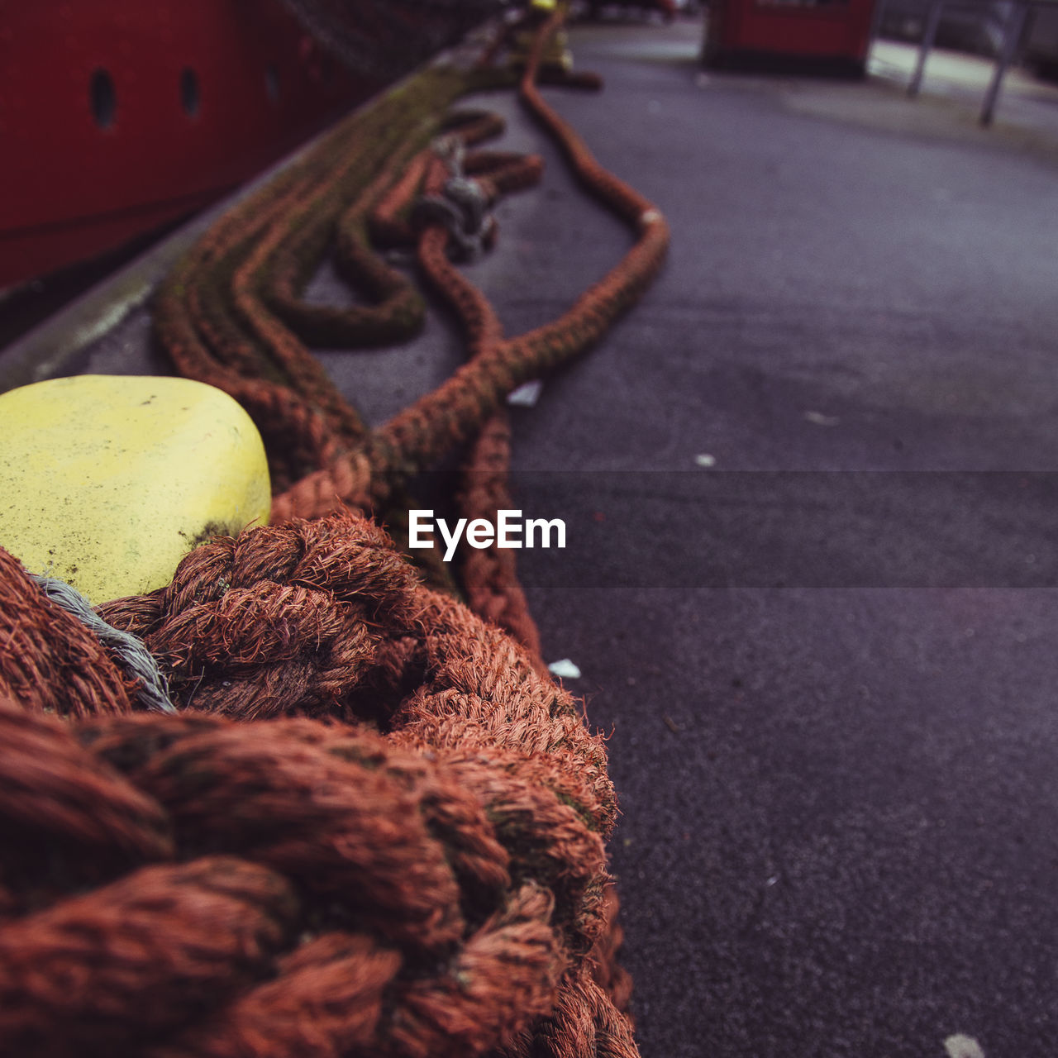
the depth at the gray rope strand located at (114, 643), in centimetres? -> It's roughly 99.7 centimetres from the lens.
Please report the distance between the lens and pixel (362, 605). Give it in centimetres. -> Roughly 108.1 centimetres from the viewpoint.
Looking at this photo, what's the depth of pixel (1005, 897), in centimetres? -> Its depth is about 131.2 centimetres.
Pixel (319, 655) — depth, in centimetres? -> The camera is 105.5 centimetres from pixel (319, 655).
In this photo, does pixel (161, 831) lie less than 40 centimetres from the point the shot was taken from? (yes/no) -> No
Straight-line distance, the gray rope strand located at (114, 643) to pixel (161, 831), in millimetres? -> Roughly 234 millimetres in a straight line.
